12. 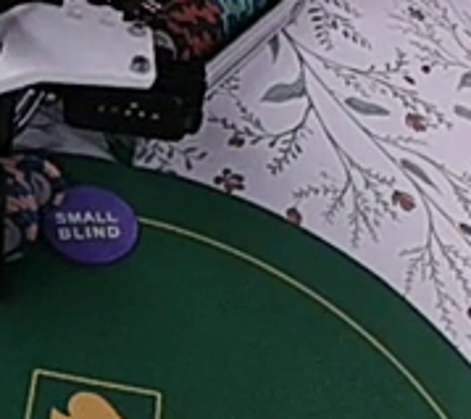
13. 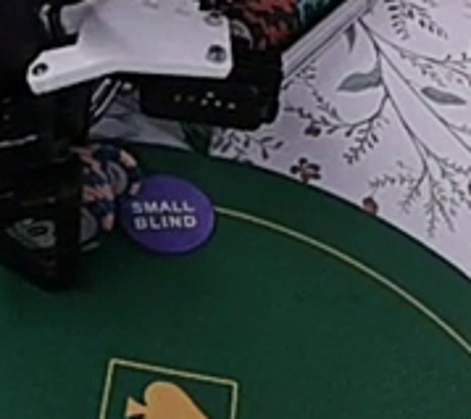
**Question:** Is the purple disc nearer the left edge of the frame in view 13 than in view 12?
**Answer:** no

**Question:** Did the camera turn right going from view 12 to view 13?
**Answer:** no

